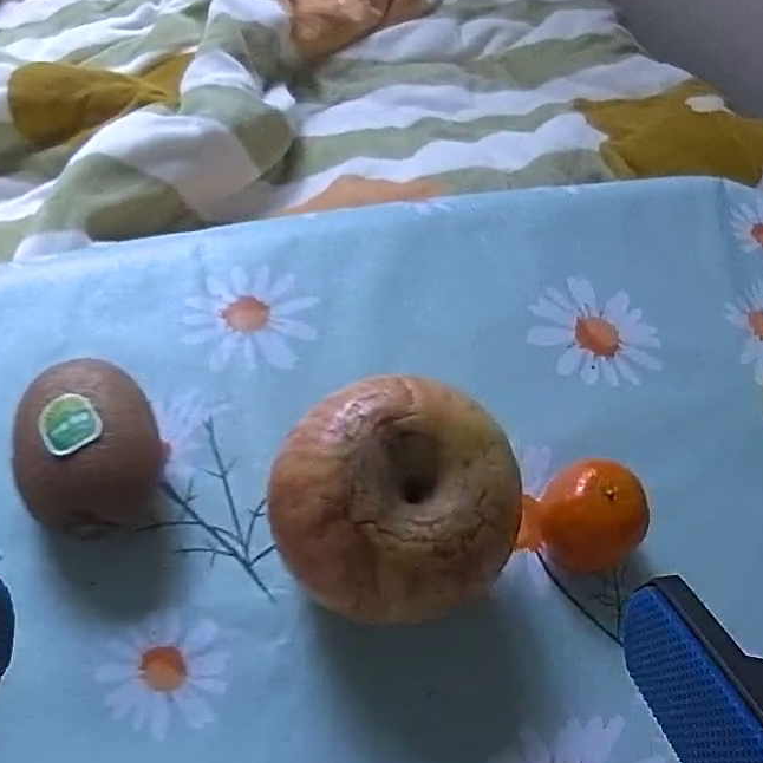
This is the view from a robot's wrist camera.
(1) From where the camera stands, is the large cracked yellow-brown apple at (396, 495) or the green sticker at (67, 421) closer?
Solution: large cracked yellow-brown apple
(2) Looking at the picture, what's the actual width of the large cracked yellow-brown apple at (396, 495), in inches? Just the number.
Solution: 2.7
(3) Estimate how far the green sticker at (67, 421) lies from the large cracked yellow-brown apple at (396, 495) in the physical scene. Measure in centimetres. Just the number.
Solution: 10.2
